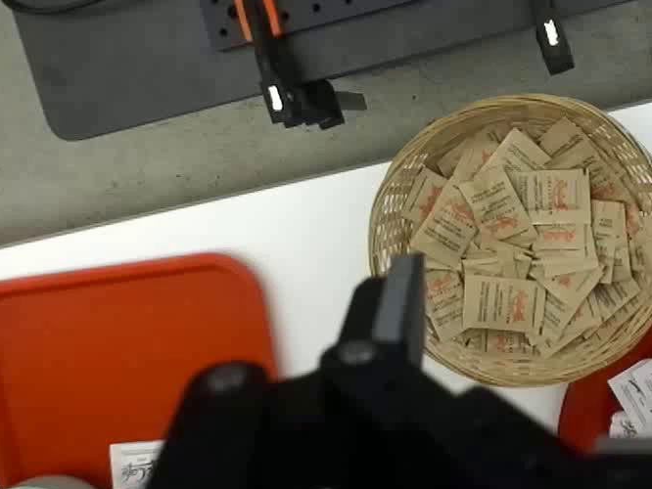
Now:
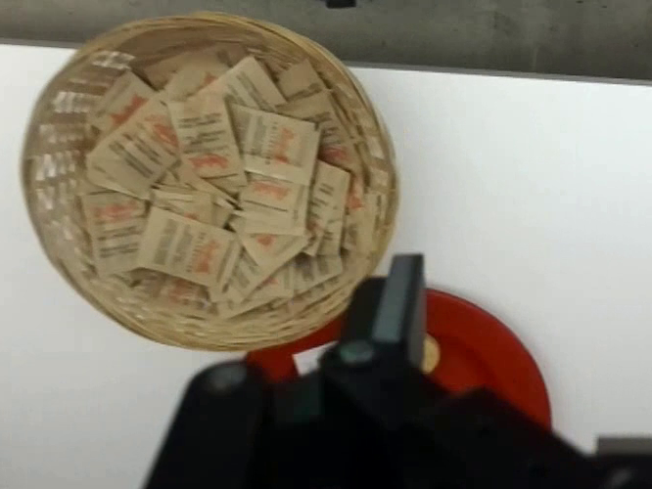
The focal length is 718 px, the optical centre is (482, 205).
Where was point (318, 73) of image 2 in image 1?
[577, 125]
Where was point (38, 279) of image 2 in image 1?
hidden
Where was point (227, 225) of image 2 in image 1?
[528, 275]
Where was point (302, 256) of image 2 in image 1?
[599, 286]
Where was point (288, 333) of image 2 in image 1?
[607, 356]
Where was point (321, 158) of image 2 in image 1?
[594, 197]
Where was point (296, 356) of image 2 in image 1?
[611, 380]
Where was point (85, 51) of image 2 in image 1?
[400, 159]
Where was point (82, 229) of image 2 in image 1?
hidden
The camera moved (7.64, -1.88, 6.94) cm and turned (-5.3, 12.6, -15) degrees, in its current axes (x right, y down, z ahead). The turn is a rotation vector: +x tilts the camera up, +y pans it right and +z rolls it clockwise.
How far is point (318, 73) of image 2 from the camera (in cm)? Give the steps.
Same point in image 1: (577, 125)
Lens distortion: small
With the camera's turn undone = (577, 125) rotated by (5.3, -12.6, 15) degrees = (447, 65)
Parallax in x = 447 - 318 = 129 px
Pixels from centre = 447 - 482 = -35 px
Depth = (focal length × move right - pixels from centre × move ahead) / parallax = (718 × 7.64 - (-35) × 6.94) / 129 = (5485.52 - (-242.9)) / 129 = 5728.42 / 129 = 44.4 cm
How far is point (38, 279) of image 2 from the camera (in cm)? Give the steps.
Same point in image 1: hidden, so can't triangulate
Depth by eye ≈ 53.0 cm
